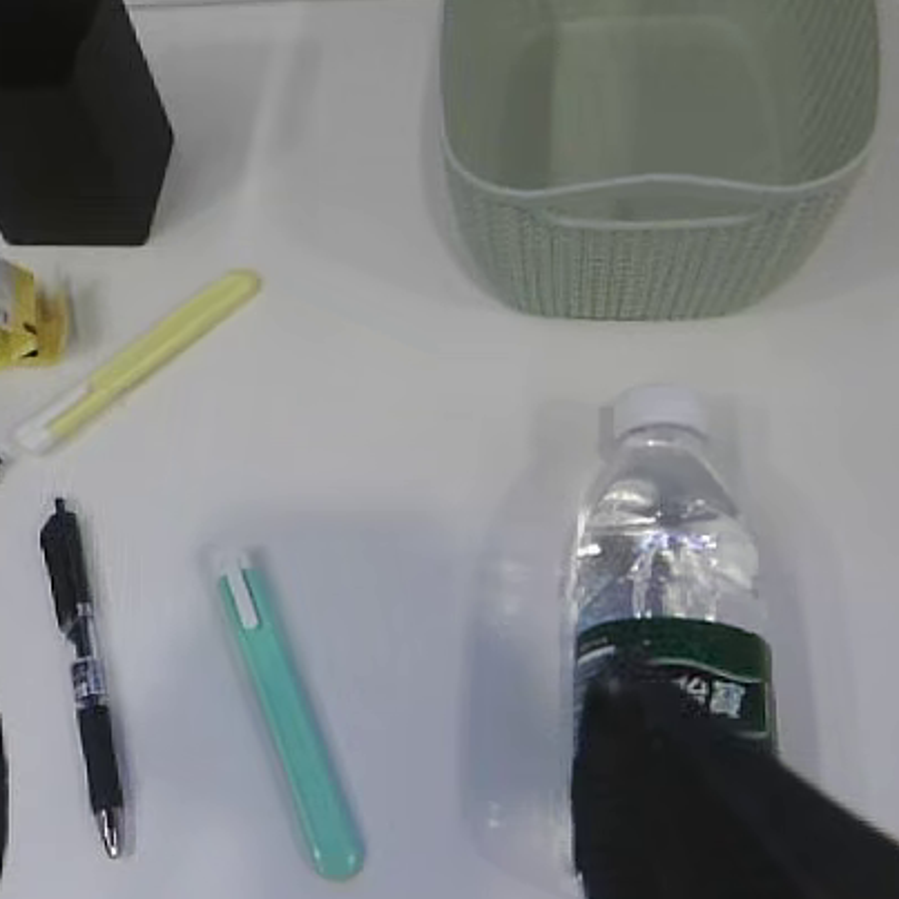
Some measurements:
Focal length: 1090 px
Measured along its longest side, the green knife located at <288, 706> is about 13.1 cm.
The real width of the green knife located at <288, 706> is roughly 2.0 cm.
